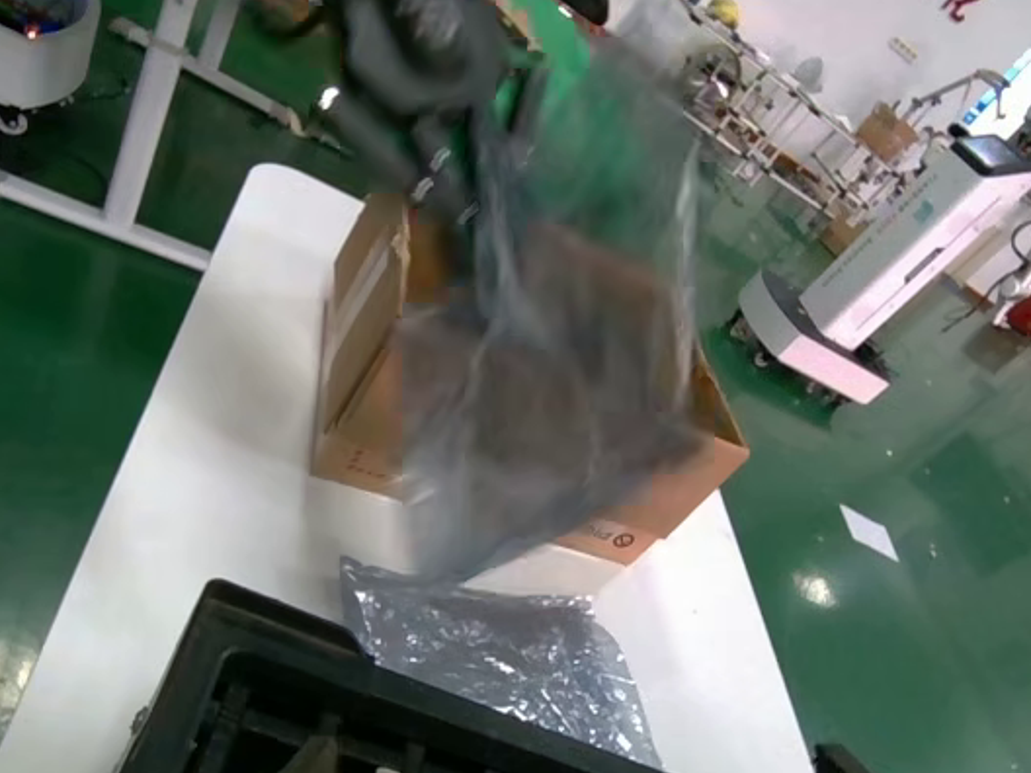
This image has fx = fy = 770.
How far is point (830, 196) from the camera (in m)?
6.25
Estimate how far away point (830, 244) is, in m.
5.85
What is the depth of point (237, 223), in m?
0.74
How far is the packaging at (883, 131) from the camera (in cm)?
582.1
